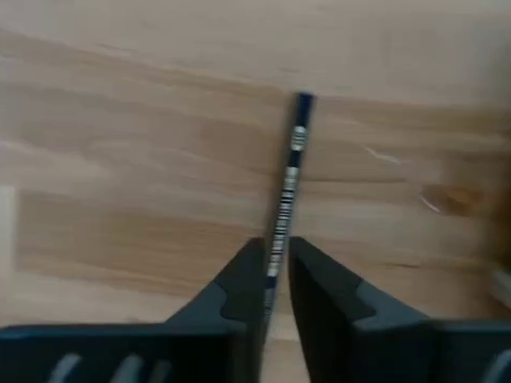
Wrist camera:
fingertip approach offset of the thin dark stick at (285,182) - 1.0 inches
